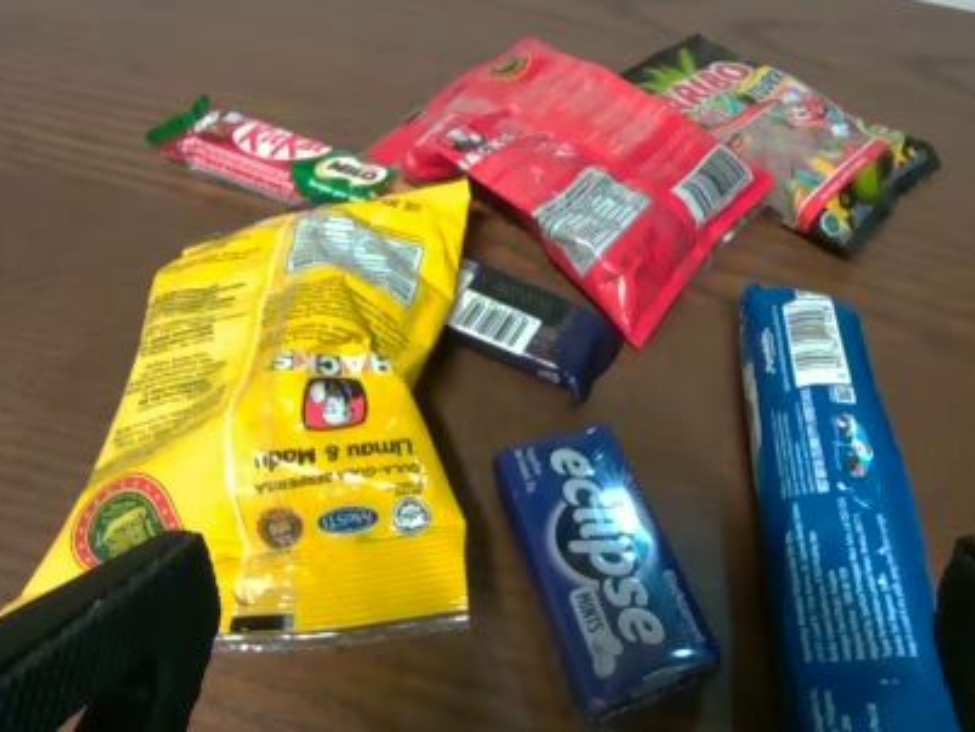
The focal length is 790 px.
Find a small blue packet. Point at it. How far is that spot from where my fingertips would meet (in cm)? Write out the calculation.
Where the fingertips would meet: pixel (563, 575), depth ≈ 9.5 cm
Small blue packet: pixel (847, 575), depth ≈ 20.7 cm
Ahead = object depth - fingertip depth = 20.7 - 9.5 = 11.2 cm
Right of the fingertips ≈ 7.4 cm
Down from the fingertips ≈ 4.0 cm
Straight-line distance = sqrt(ahead^2 + right^2 + down^2) = sqrt(11.2^2 + 7.4^2 + 4.0^2) = 14.0 cm
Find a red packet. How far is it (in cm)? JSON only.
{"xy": [631, 190], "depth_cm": 31.2}
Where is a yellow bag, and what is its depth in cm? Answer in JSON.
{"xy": [265, 452], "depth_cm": 20.3}
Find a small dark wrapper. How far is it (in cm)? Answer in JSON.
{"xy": [512, 321], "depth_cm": 28.0}
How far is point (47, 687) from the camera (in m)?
0.07
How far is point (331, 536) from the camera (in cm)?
19.7
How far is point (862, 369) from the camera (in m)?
0.25
